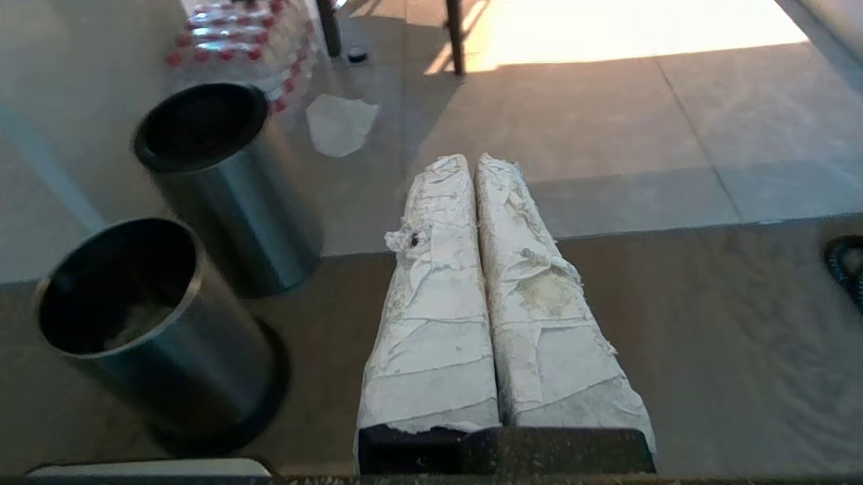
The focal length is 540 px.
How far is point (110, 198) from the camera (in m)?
0.97
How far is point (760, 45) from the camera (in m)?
1.32
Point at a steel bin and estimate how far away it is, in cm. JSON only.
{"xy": [165, 376], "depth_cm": 63.5}
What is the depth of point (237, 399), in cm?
75.5
